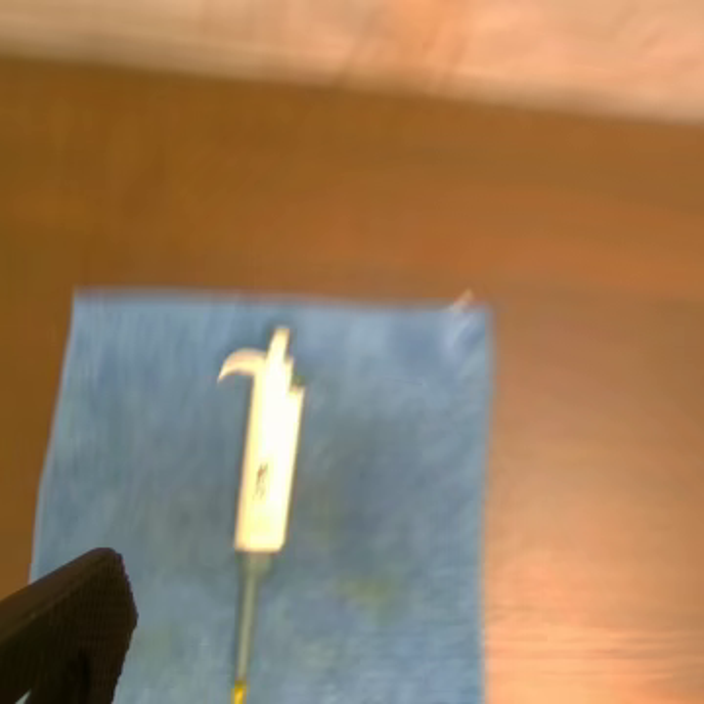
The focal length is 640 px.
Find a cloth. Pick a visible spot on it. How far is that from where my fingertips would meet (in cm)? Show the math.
Where the fingertips would meet: pixel (409, 589), depth ≈ 9.6 cm
Cloth: pixel (368, 638), depth ≈ 38.9 cm
Forward = object depth - fingertip depth = 38.9 - 9.6 = 29.3 cm
Right of the fingertips ≈ -2.4 cm
Down from the fingertips ≈ 13.9 cm
Straight-line distance = sqrt(forward^2 + right^2 + down^2) = sqrt(29.3^2 + (-2.4)^2 + 13.9^2) = 32.5 cm
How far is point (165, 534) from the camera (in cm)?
38.7
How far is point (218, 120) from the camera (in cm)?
43.1
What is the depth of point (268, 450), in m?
0.39
